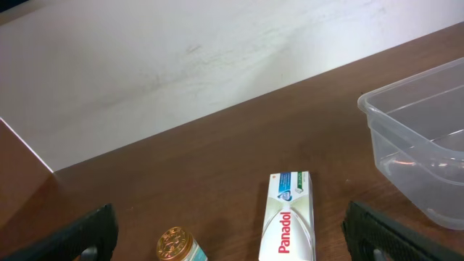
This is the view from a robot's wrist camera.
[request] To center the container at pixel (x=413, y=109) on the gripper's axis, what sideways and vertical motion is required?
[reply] The alignment correction needed for the container at pixel (x=413, y=109) in the tool frame is 21.8 centimeters right and 2.7 centimeters down.
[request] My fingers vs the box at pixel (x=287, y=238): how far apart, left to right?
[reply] 5.6 centimeters right or so.
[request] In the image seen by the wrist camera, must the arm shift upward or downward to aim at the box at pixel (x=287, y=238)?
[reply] Go down to aim at the box at pixel (x=287, y=238).
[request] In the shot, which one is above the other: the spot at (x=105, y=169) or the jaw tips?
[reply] In the shot, the spot at (x=105, y=169) is above the jaw tips.
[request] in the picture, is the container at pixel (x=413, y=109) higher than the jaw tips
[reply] Yes.
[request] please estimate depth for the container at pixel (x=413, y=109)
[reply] I'd estimate 28.0 centimeters.
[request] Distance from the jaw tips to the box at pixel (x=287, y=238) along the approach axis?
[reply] Approx. 9.3 centimeters.
